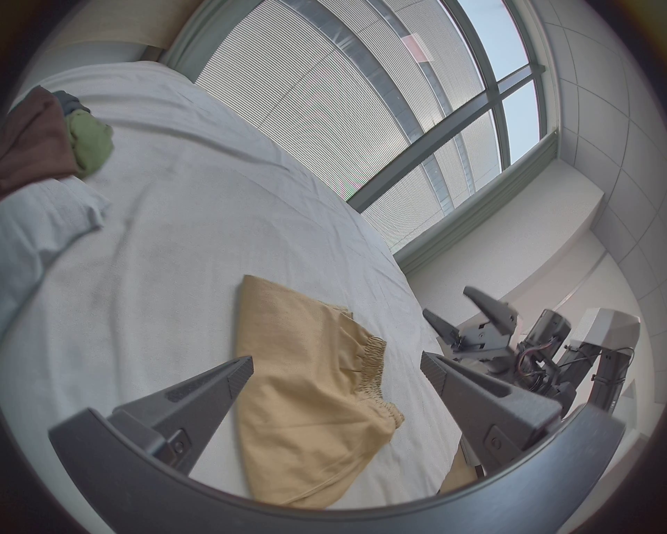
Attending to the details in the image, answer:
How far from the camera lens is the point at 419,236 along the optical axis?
1686 millimetres

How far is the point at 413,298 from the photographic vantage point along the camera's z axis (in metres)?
1.062

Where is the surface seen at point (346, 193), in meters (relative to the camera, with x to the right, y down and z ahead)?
(0.105, -0.576, 1.333)

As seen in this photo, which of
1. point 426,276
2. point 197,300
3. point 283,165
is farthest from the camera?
point 426,276

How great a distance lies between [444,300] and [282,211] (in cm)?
185.5

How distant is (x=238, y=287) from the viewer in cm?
21.8

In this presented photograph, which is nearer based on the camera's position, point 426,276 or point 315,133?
point 315,133

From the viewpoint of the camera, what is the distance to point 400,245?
1764 millimetres

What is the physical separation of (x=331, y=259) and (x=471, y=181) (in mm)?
1840

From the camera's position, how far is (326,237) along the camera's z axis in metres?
0.532

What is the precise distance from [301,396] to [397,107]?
1.480 m

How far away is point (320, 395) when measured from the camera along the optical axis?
157 mm

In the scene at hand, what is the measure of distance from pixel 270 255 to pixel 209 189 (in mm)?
166

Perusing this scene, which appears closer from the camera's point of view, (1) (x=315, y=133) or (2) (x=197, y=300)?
(2) (x=197, y=300)

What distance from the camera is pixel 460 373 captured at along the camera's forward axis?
0.199 ft

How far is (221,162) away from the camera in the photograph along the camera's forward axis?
1.085 ft

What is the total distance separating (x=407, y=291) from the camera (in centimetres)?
100.8

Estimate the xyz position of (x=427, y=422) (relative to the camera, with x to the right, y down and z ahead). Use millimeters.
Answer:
(235, 387, 332)

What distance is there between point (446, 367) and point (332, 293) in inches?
12.42

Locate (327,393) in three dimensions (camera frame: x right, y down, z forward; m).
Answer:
(-0.006, 0.129, 0.163)

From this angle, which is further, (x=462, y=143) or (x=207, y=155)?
(x=462, y=143)

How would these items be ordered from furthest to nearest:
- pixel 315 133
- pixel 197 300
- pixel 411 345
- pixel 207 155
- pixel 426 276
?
pixel 426 276 → pixel 315 133 → pixel 411 345 → pixel 207 155 → pixel 197 300

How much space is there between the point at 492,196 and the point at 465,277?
0.886 metres
